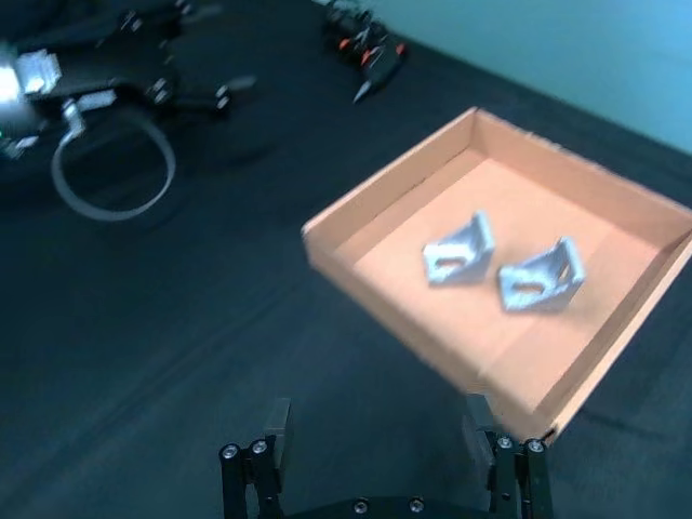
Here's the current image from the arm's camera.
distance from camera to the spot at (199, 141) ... 0.433 meters
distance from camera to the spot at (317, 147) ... 0.419 meters
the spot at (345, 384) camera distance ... 0.272 meters
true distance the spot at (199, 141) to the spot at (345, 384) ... 0.297 meters
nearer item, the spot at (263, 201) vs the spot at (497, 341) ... the spot at (497, 341)
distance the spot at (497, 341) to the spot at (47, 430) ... 0.292 meters
